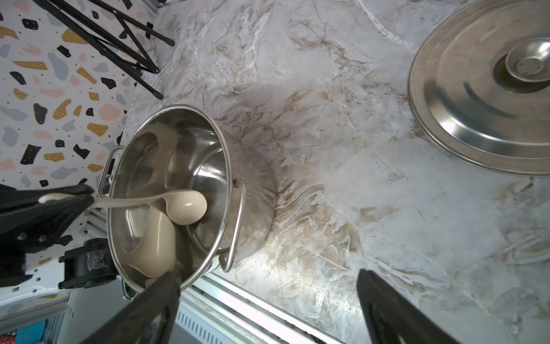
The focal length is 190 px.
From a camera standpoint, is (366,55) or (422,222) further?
(366,55)

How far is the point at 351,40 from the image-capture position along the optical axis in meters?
0.381

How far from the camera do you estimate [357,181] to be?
33.2 centimetres

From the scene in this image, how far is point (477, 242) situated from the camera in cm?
25.8

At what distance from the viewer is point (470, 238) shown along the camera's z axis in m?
0.262

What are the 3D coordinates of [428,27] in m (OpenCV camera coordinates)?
(0.269, -0.227, 0.327)

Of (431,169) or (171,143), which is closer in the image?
(431,169)

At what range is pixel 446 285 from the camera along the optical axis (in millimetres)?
264

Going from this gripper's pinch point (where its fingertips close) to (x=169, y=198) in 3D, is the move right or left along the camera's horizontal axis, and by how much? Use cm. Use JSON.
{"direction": "left", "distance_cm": 19.4}

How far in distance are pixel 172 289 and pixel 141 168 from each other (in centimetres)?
37.0

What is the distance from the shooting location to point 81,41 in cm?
58.7

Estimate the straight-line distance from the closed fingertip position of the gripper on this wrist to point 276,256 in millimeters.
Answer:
294

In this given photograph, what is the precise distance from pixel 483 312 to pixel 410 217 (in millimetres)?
128

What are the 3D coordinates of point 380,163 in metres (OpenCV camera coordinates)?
(0.184, -0.011, 0.322)

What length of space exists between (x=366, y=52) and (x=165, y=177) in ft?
1.543

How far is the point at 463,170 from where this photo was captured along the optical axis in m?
0.276

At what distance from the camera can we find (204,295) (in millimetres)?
423

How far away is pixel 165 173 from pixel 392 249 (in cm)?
44.7

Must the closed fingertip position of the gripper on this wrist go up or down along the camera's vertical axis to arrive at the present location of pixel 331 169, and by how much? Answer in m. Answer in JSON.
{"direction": "up", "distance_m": 0.054}

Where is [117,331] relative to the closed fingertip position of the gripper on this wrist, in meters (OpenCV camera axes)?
(-0.049, -0.004, -0.035)

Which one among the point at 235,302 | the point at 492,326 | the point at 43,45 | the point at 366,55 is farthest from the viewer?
the point at 43,45

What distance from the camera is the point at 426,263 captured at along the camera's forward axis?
27.7 centimetres

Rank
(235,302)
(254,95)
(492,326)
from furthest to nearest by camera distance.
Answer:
(254,95)
(235,302)
(492,326)

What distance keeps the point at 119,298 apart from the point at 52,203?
0.485m

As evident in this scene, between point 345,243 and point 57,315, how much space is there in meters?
0.934

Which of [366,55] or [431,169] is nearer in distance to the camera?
[431,169]

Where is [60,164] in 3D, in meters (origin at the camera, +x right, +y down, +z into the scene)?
(-0.648, -0.019, 0.591)
